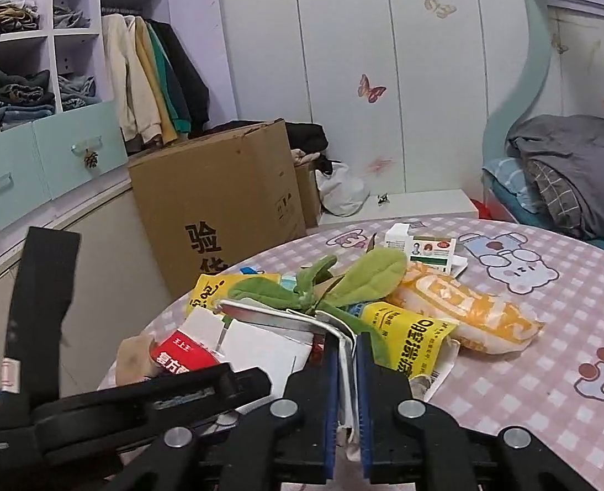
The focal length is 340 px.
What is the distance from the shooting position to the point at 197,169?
2.930 ft

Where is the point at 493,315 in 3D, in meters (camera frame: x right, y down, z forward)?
(0.128, 0.047, 0.201)

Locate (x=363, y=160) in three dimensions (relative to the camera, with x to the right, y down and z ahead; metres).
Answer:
(0.268, -0.384, 1.486)

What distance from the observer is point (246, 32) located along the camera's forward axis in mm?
1319

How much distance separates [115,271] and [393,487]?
3.211 feet

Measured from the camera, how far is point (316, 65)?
52.64 inches

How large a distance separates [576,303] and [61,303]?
35.3cm

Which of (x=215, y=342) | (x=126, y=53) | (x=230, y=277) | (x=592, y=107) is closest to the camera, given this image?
(x=215, y=342)

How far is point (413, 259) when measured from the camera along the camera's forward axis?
1.008 feet

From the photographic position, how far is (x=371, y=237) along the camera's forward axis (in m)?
0.425

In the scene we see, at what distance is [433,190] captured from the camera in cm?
147.0

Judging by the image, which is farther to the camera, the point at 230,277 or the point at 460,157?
the point at 460,157

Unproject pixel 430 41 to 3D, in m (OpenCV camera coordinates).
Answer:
(0.512, -0.874, 1.179)

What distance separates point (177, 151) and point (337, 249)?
2.197 ft

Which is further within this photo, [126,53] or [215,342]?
[126,53]

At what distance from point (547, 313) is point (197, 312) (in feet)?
0.935

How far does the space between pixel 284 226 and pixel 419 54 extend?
3.099ft

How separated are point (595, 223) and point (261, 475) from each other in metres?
1.068

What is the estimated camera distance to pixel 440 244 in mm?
292

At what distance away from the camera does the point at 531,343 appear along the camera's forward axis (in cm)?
20.5

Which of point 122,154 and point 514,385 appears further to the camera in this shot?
point 122,154

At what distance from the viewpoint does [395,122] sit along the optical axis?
1378mm

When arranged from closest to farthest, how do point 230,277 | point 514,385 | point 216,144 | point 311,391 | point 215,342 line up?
point 311,391, point 514,385, point 215,342, point 230,277, point 216,144
